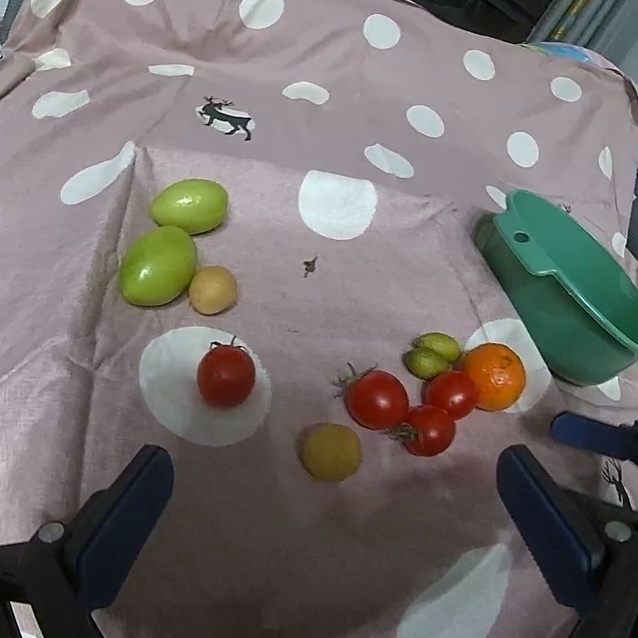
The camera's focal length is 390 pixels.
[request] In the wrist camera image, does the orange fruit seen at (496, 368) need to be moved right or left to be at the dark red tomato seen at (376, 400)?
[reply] Left
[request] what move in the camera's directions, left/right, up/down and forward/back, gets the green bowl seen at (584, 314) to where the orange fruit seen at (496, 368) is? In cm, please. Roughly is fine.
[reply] Left by 8 cm, down by 4 cm, back by 2 cm
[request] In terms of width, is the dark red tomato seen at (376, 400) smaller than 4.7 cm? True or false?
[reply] True
